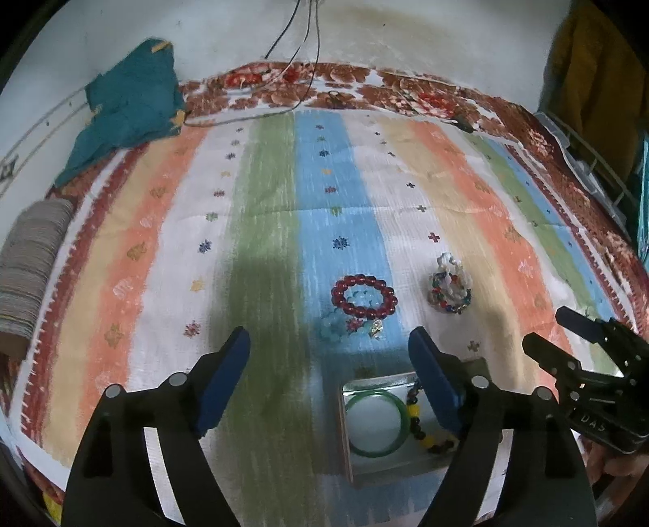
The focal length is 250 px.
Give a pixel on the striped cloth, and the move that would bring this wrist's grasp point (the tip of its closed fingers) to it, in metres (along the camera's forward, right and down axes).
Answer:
[264,227], offset (0.216, -0.092, -0.092)

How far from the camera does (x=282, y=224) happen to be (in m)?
0.35

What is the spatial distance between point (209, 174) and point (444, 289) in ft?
1.45

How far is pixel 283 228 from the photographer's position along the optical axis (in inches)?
13.73

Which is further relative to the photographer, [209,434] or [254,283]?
[254,283]

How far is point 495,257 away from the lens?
349 mm

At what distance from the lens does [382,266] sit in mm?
325

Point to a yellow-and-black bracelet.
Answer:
(422, 426)

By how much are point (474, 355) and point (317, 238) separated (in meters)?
0.26

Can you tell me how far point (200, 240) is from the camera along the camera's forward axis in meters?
0.32

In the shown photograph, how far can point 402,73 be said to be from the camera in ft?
2.37

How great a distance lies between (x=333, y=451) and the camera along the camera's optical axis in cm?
19.2

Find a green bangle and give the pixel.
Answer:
(375,424)

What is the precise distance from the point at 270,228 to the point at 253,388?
0.712 ft

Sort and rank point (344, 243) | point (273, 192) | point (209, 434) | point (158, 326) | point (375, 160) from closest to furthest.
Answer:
point (209, 434), point (158, 326), point (344, 243), point (273, 192), point (375, 160)

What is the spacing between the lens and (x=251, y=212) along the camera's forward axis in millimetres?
361

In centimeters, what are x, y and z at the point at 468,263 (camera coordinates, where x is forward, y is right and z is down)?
(33.6, 21.1, -0.6)

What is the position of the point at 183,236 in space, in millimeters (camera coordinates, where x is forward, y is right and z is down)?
(323, -215, -47)

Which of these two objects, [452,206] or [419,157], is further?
[419,157]

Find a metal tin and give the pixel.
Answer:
(349, 446)

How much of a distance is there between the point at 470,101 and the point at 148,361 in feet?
3.97
